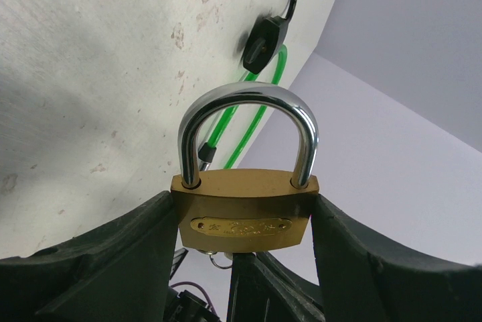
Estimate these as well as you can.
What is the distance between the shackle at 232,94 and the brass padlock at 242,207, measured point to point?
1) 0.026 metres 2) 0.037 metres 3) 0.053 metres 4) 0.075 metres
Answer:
3
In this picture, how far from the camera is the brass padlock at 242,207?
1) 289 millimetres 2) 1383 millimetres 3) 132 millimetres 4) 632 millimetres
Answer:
3
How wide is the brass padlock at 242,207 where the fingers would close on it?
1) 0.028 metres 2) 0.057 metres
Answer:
2
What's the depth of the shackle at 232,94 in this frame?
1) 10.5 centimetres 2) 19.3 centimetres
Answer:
1
